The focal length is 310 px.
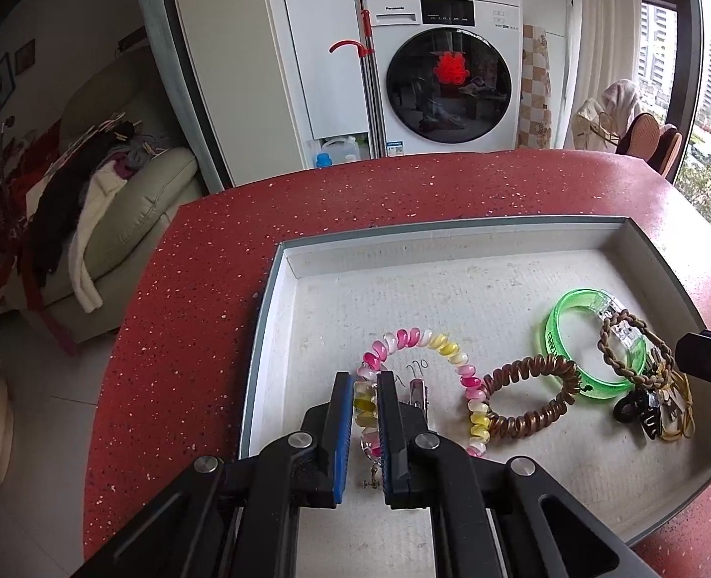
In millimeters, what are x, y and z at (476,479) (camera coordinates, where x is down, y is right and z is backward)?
(46, 29, -59)

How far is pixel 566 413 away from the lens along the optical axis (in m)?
0.127

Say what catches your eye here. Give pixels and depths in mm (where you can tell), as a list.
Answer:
- brown spiral hair tie [533, 400]
- red speckled table [184, 320]: 224 mm
- washing machine [446, 81]: 917 mm
- pink-and-yellow spiral bracelet [413, 343]
- braided tan bracelet [632, 345]
- shallow white box [513, 281]: 195 mm

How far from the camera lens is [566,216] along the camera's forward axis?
0.611 ft

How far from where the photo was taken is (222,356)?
0.640ft

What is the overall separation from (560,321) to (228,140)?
982mm

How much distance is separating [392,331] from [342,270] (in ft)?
0.207

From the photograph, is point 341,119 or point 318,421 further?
point 341,119

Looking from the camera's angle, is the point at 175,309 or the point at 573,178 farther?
the point at 573,178

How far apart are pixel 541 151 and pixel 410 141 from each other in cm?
87.4

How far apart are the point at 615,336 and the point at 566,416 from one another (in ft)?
0.242

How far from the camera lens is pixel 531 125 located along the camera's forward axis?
3.461 ft

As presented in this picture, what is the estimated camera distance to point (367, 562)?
0.324 feet

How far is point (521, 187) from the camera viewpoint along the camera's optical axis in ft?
0.918

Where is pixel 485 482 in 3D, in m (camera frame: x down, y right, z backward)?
(0.049, 0.033, -0.062)

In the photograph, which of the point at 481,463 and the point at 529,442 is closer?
the point at 481,463

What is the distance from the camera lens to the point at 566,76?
905 millimetres

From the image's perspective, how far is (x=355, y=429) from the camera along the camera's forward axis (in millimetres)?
146
